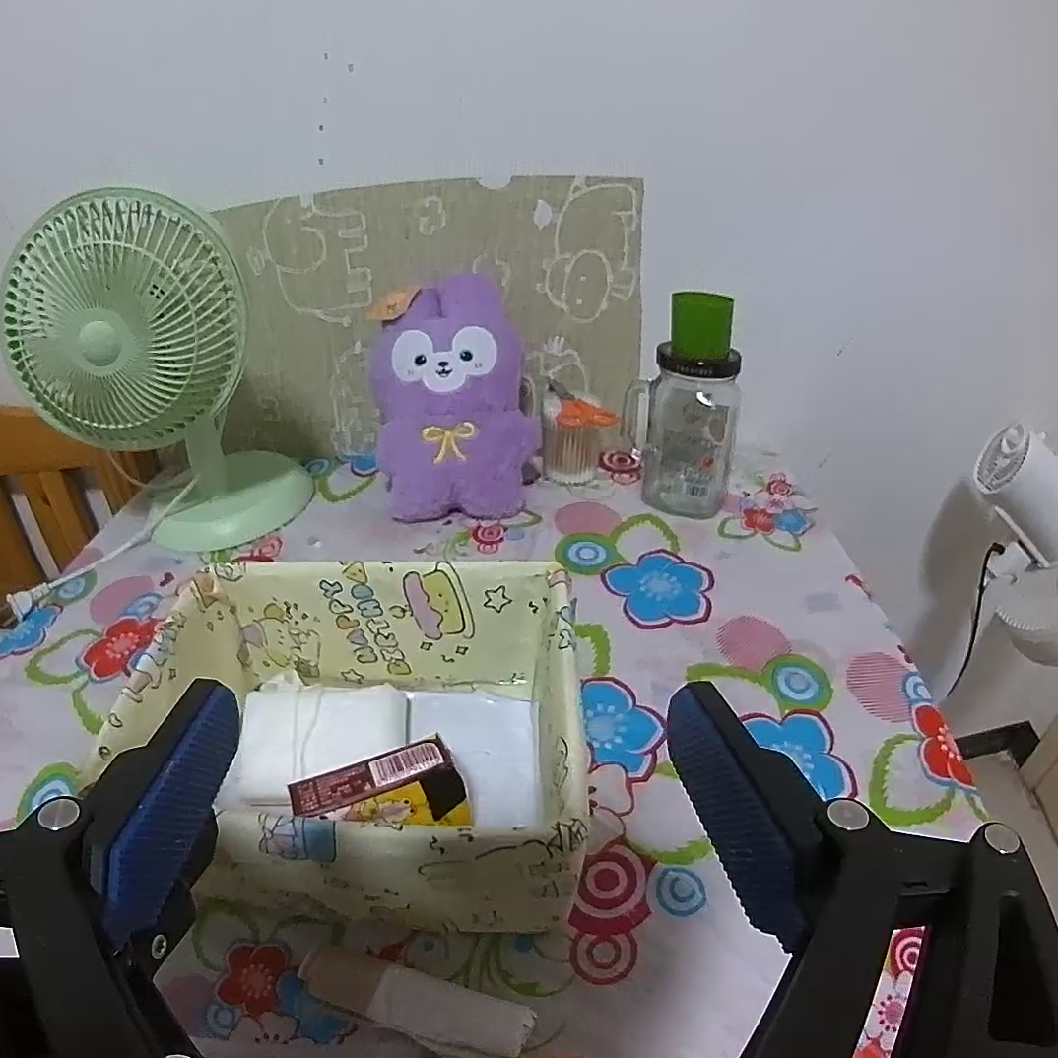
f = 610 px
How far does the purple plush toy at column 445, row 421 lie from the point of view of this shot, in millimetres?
500
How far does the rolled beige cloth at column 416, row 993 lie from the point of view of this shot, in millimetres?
191
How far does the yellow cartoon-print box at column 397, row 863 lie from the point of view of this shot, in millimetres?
181
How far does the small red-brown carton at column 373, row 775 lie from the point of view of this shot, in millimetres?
241
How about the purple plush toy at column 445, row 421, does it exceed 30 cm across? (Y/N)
N
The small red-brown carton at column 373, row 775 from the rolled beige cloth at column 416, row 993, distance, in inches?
3.9
